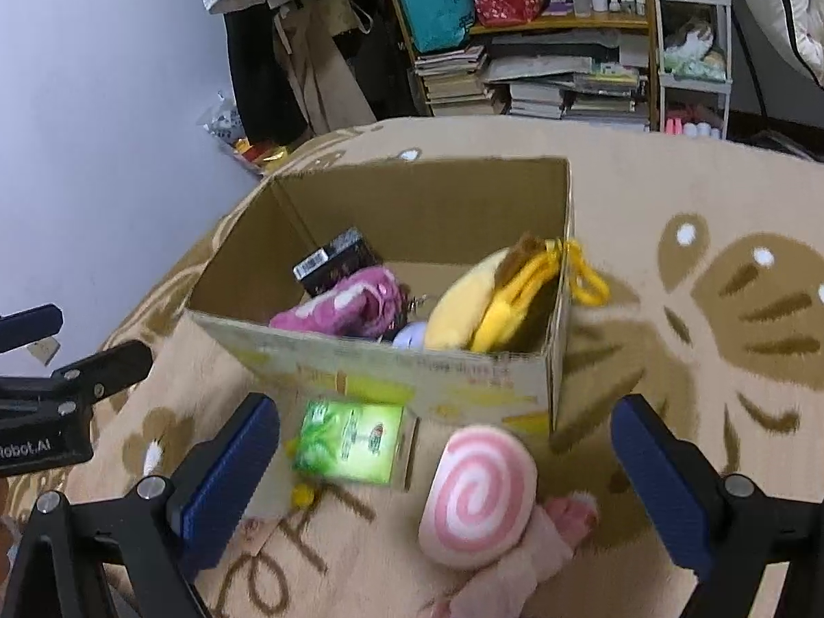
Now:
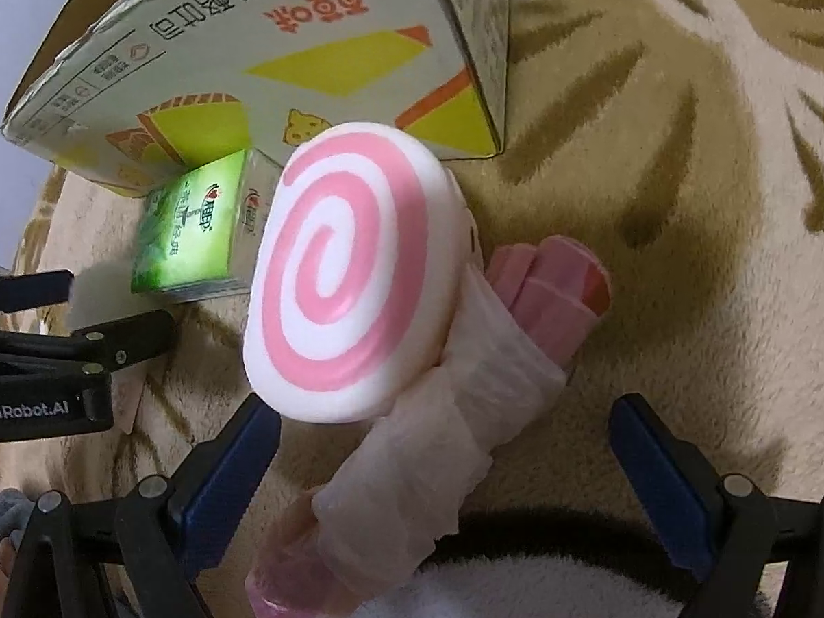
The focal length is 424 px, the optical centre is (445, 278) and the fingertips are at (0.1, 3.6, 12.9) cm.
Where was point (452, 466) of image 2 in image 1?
[525, 587]
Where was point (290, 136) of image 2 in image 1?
[435, 410]
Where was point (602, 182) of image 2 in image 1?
[604, 457]
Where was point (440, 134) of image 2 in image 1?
[522, 427]
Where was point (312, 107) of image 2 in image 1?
[457, 404]
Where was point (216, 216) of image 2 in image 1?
[383, 446]
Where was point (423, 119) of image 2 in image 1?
[517, 422]
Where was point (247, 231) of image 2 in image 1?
[399, 456]
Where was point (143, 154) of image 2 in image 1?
[316, 380]
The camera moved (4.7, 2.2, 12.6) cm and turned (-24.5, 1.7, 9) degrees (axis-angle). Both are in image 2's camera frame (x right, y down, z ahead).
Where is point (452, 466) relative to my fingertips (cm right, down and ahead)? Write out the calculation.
Same point in image 1: (525, 587)
Lens distortion: too large to triangulate
Depth ≈ 7.9 cm
Right of the camera ≈ 0.1 cm
Down from the camera ≈ 3.7 cm
Offset = (right, down, depth) - fingertips = (0.1, 3.7, 7.9) - (0.1, 3.6, 12.9) = (0.0, 0.1, -5.0) cm
Between the fingers? maybe
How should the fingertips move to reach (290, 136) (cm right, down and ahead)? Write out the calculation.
Same point in image 1: (435, 410)
Lens distortion: too large to triangulate
Depth ≈ 14.3 cm
Right of the camera ≈ -5.7 cm
Down from the camera ≈ -5.3 cm
Offset = (right, down, depth) - fingertips = (-5.7, -5.3, 14.3) - (0.1, 3.6, 12.9) = (-5.8, -8.9, 1.4) cm
Between the fingers? no
